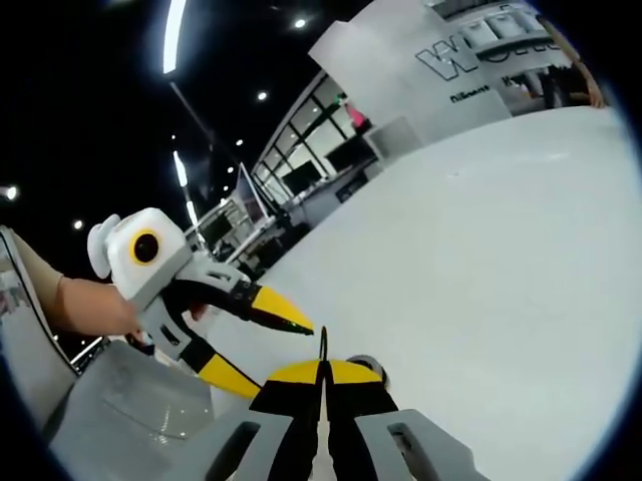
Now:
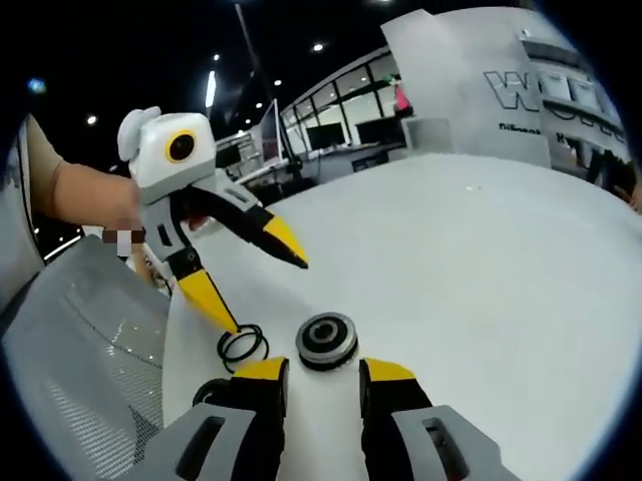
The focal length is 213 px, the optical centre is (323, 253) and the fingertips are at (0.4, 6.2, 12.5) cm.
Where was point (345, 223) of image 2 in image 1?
[344, 262]
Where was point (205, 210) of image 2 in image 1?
[198, 299]
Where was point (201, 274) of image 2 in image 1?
[216, 359]
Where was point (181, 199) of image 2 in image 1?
[172, 294]
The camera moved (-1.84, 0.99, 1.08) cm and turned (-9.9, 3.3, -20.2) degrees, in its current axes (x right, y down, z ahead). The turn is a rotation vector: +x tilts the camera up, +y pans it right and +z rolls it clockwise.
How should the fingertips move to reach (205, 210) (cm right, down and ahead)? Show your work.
Same point in image 1: (198, 299)
Lens distortion: too large to triangulate
Estimated depth ≈ 17.6 cm
Right of the camera ≈ -11.2 cm
Down from the camera ≈ -4.0 cm
From the fingertips = (right, down, depth) − fingertips = (-11.2, -4.0, 17.6) − (0.4, 6.2, 12.5) = (-11.6, -10.2, 5.1) cm
Between the fingers? no
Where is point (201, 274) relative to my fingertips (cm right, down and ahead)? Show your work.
Same point in image 1: (216, 359)
Lens distortion: too large to triangulate
Estimated depth ≈ 13.2 cm
Right of the camera ≈ -8.7 cm
Down from the camera ≈ 1.5 cm
From the fingertips = (right, down, depth) − fingertips = (-8.7, 1.5, 13.2) − (0.4, 6.2, 12.5) = (-9.1, -4.7, 0.7) cm
Between the fingers? no
